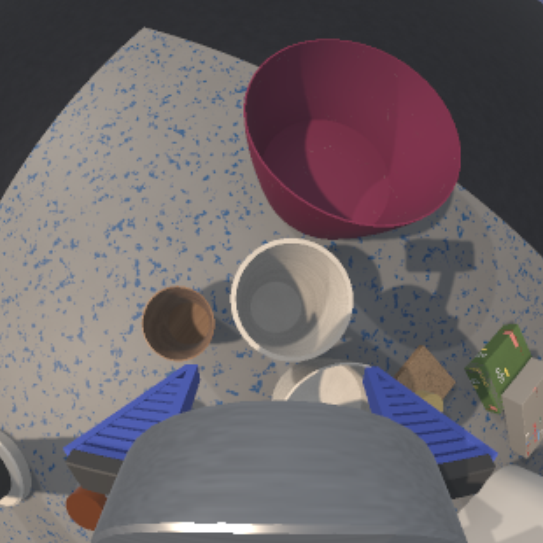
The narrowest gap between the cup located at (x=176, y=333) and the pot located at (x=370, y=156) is 0.086 meters.
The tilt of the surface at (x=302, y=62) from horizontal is 83°.
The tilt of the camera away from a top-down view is 10°.
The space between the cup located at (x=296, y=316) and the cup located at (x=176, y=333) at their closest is 0.019 meters.
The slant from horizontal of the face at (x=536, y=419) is 16°.
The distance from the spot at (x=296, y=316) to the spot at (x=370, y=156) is 0.180 meters.
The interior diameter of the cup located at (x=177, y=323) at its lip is 0.051 meters.
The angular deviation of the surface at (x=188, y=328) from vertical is 90°.
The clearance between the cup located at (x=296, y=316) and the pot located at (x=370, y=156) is 0.019 meters.
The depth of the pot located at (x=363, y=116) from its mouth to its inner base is 0.100 meters.
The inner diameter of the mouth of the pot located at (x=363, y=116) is 0.164 meters.
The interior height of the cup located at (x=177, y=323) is 0.052 meters.
